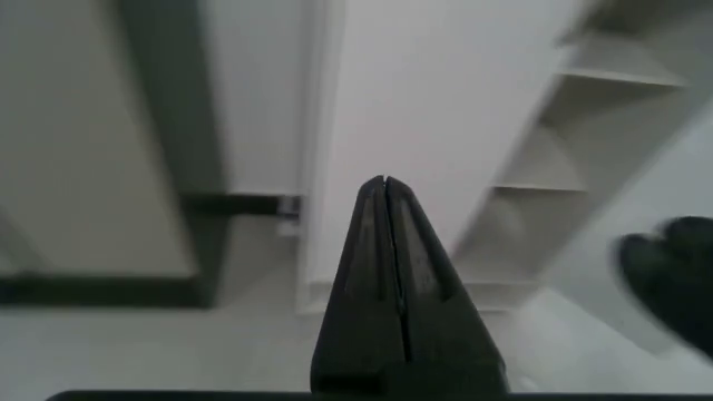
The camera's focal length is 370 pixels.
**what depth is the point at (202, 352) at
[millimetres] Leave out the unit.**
700

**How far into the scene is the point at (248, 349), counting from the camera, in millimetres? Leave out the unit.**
721

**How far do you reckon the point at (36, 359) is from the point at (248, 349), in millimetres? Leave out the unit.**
367

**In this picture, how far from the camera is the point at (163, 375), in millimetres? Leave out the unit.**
666

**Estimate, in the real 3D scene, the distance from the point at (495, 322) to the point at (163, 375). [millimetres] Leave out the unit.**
670

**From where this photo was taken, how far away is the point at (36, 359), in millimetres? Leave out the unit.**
647

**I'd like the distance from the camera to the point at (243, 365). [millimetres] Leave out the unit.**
697

